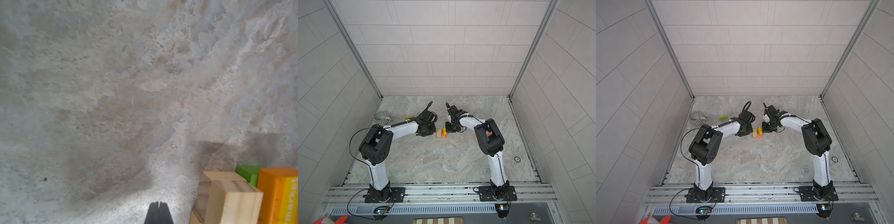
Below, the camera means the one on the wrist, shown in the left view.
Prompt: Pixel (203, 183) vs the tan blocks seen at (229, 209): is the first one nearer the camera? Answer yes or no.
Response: No.

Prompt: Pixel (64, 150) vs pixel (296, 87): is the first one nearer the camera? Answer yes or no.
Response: Yes.

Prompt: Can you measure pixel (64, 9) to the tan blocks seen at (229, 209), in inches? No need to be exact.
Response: 6

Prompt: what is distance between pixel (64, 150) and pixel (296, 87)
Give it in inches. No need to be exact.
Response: 7

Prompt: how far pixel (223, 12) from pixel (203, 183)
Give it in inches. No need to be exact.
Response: 4

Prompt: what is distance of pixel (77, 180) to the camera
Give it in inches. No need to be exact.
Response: 4

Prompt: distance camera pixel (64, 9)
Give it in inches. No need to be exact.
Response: 4

